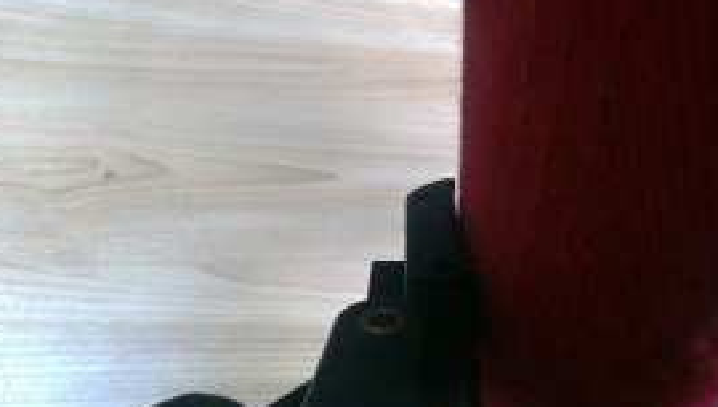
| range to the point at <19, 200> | 222 millimeters |
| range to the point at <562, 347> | 63 millimeters |
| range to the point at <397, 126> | 298 millimeters |
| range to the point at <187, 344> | 200 millimeters |
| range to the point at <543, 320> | 65 millimeters |
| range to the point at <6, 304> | 197 millimeters |
